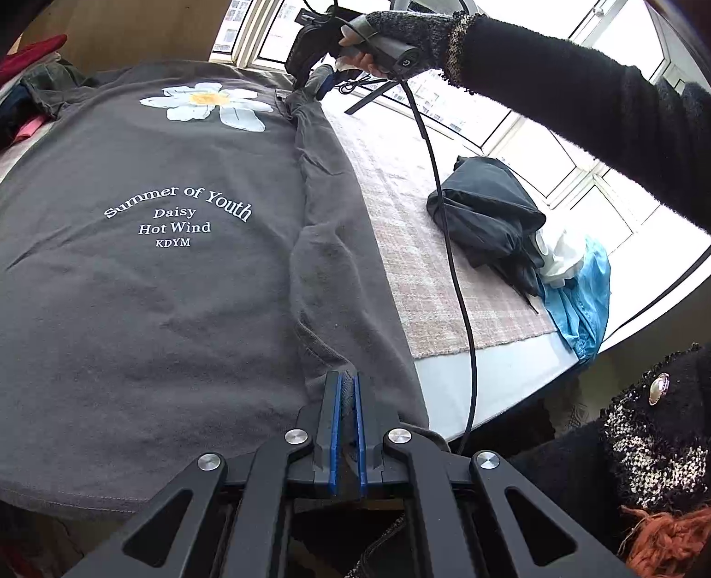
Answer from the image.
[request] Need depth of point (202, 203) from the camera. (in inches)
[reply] approx. 7.5 in
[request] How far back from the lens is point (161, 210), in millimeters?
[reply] approx. 170 mm
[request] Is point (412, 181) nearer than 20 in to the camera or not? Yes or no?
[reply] yes
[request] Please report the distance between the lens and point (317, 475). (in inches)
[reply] approx. 2.4 in
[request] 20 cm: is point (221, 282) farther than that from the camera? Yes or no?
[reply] no
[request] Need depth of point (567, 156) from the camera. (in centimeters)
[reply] approx. 99.9 cm
